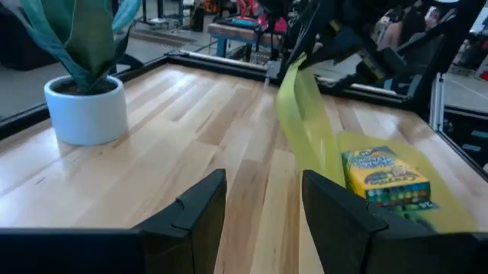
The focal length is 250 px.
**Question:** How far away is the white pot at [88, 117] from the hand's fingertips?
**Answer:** around 31.3 centimeters

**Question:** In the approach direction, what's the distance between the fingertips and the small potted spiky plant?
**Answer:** around 18.5 centimeters

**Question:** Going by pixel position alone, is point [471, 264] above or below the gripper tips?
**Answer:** below

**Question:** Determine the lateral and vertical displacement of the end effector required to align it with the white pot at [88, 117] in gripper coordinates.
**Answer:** 22.1 centimeters to the left; 2.9 centimeters down

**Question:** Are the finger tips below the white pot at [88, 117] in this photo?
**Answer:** yes

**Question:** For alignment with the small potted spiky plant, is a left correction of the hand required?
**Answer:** yes

